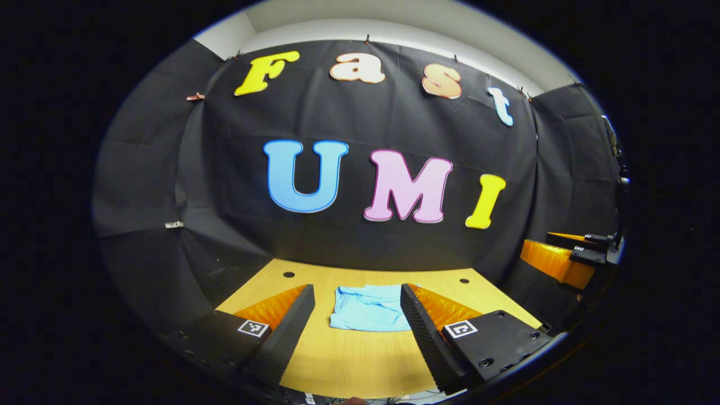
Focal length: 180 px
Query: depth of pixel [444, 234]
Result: approximately 795mm
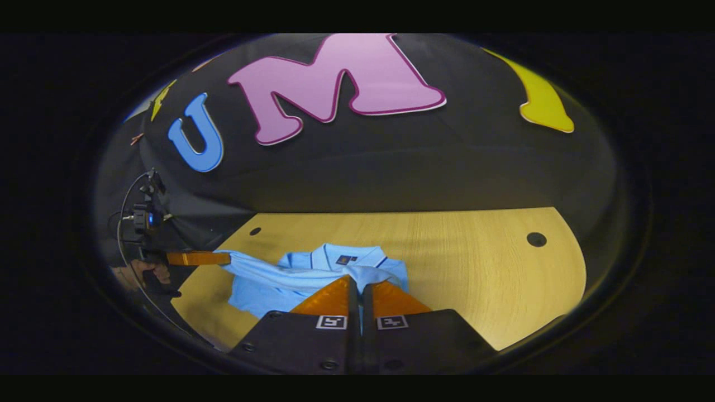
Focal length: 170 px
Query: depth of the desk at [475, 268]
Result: approximately 260mm
